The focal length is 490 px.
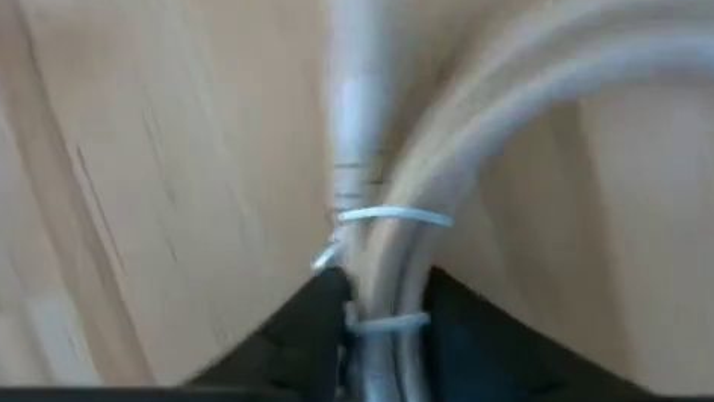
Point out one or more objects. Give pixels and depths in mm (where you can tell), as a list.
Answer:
- white coil (383,334): 97 mm
- plug (369,29): 104 mm
- thin tie (391,212)

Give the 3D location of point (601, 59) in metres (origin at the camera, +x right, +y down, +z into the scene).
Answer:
(0.051, -0.030, 0.105)

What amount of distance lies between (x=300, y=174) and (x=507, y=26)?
0.055 meters

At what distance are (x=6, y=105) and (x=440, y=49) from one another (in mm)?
90

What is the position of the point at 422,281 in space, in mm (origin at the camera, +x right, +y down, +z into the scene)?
(13, 16, 100)

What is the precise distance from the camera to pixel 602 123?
0.360 ft

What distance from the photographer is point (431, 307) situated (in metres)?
0.091

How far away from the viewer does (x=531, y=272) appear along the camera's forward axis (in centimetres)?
10.6

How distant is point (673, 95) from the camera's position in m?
0.113

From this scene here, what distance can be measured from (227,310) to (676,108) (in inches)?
4.25

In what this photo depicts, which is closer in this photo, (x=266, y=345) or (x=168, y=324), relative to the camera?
(x=266, y=345)

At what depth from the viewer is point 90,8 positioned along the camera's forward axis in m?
0.098

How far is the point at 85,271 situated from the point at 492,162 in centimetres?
8.6

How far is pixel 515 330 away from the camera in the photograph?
2.98 inches

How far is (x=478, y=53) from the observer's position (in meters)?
0.107

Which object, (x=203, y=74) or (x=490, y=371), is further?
(x=203, y=74)

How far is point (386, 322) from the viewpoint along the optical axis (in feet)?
0.315
